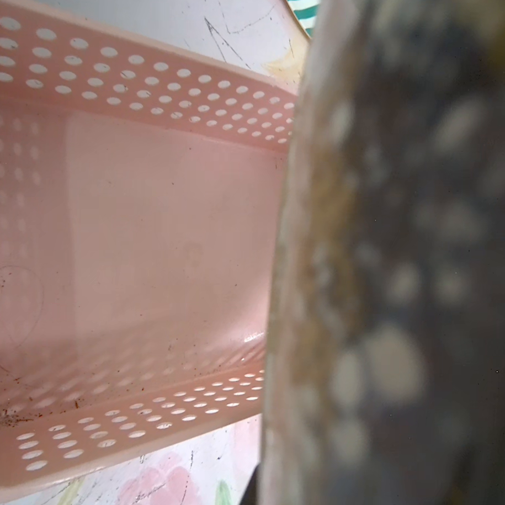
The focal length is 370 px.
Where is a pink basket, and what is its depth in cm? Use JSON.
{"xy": [125, 141], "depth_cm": 27.5}
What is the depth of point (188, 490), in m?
0.282
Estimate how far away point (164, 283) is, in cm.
28.2
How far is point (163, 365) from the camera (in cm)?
27.7
